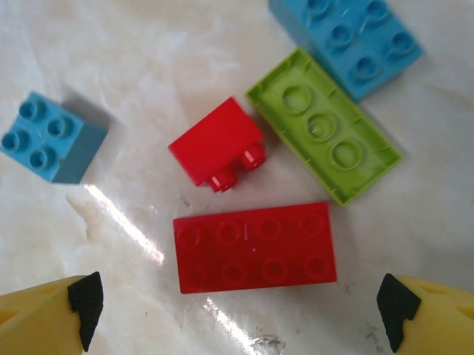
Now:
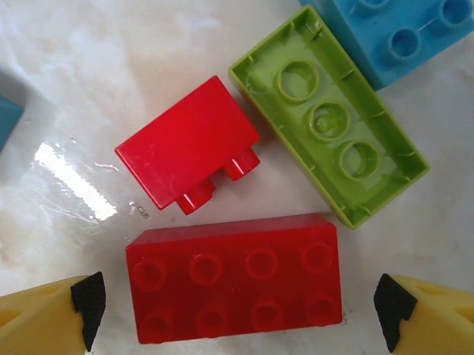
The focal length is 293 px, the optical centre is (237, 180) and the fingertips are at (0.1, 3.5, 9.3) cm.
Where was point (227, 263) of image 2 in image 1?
[244, 230]
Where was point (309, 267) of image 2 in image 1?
[305, 231]
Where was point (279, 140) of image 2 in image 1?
[283, 142]
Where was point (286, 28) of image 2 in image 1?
[284, 64]
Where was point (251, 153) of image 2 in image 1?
[258, 147]
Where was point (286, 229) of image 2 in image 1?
[288, 205]
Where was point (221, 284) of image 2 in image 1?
[240, 245]
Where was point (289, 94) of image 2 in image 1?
[289, 109]
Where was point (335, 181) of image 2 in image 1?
[327, 171]
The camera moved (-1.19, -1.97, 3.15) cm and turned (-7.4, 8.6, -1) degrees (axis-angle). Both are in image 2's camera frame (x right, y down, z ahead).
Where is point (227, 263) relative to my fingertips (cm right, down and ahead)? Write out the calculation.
Same point in image 1: (244, 230)
Lens distortion: small
Without the rotation = (244, 230) rotated by (7.4, -8.6, 1) degrees = (199, 192)
Parallax in y = 192 - 263 = -71 px
Pixels from centre = 192 - 180 = 12 px
Depth = (focal length * move down - pixels from centre * move ahead) / parallax = (293 * (-1.97) - 12 * 3.15) / (-71) = (-577.21 - 37.8) / (-71) = -615.01 / (-71) = 8.7 cm
Right of the camera = (x - centre x) * depth / focal length = (227 - 237) * 8.7 / 293 = -0.3 cm
Down from the camera = (y - centre y) * depth / focal length = (263 - 180) * 8.7 / 293 = 2.5 cm
Offset = (right, down, depth) - fingertips = (-0.3, 2.5, 8.7) - (0.1, 3.5, 9.3) = (-0.4, -1.0, -0.6) cm
Would closing now pinch that exact spot? maybe
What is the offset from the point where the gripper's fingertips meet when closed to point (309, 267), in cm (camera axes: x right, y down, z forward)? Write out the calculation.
Same point in image 1: (305, 231)
Lens distortion: small
Without the rotation = (305, 231) rotated by (7.4, -8.6, 1) degrees = (259, 193)
Parallax in y = 193 - 267 = -74 px
Pixels from centre = 193 - 180 = 13 px
Depth = (focal length * move down - pixels from centre * move ahead) / parallax = (293 * (-1.97) - 13 * 3.15) / (-74) = (-577.21 - 40.95) / (-74) = -618.16 / (-74) = 8.4 cm
Right of the camera = (x - centre x) * depth / focal length = (309 - 237) * 8.4 / 293 = 2.1 cm
Down from the camera = (y - centre y) * depth / focal length = (267 - 180) * 8.4 / 293 = 2.5 cm
Offset = (right, down, depth) - fingertips = (2.1, 2.5, 8.4) - (0.1, 3.5, 9.3) = (2.0, -1.0, -0.9) cm
Would closing now pinch that exact spot? maybe
